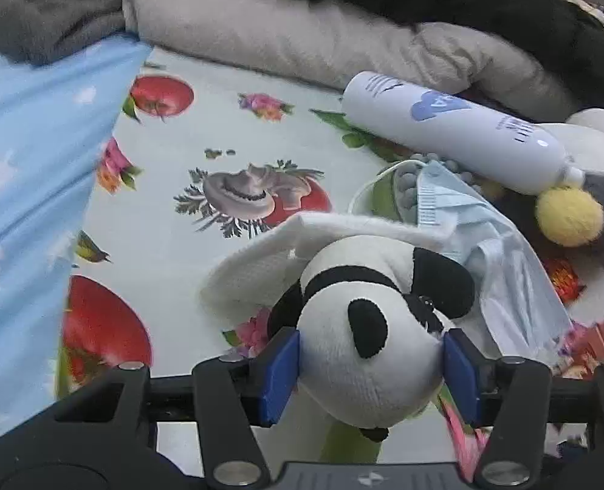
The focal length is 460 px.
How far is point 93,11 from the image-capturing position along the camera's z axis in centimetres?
47.6

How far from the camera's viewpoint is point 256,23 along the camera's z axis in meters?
0.490

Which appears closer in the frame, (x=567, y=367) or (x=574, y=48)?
(x=567, y=367)

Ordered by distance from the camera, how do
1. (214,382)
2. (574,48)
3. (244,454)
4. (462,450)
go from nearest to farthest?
(244,454) → (214,382) → (462,450) → (574,48)

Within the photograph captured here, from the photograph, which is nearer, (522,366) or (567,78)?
(522,366)

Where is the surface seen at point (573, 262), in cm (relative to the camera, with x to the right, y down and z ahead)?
(25.8, 1.8, 38.0)

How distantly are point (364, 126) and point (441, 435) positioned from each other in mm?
294

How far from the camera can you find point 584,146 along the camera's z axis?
0.361m

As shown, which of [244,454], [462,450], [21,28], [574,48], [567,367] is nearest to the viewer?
[244,454]

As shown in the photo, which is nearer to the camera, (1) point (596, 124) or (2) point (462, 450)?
(2) point (462, 450)

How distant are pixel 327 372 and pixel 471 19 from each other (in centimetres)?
54.3

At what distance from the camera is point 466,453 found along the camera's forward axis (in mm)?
255

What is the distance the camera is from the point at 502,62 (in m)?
0.496

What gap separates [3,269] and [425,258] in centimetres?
26.5

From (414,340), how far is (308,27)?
47.1 centimetres

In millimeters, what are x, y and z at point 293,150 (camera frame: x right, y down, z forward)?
(-9, -86, 413)

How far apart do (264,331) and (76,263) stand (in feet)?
0.407

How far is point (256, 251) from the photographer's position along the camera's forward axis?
0.695ft

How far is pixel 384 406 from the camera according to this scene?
0.129 meters

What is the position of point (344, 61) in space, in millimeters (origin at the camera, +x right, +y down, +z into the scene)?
(44, -211, 492)

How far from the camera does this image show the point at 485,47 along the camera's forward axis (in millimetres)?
490

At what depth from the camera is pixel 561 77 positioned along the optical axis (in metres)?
0.509

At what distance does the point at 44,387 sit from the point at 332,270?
184mm
